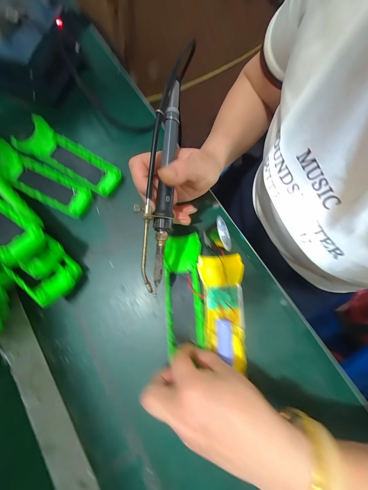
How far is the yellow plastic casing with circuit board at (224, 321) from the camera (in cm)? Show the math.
Edges: (237, 254), (240, 373)
True span across the view ≈ 14.4 cm
Apparent span = √((240 − 237)² + (373 − 254)²) = 119 px
Focal length ≈ 210 px
Depth = focal length × true span ÷ apparent span = 210 × 14.4 ÷ 119 = 25.4 cm
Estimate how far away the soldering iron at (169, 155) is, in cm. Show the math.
Edges: (185, 47), (153, 292)
True span across the view ≈ 24.2 cm
Apparent span = √((185 − 153)² + (292 − 47)²) = 247 px
Depth = focal length × true span ÷ apparent span = 210 × 24.2 ÷ 247 = 20.6 cm
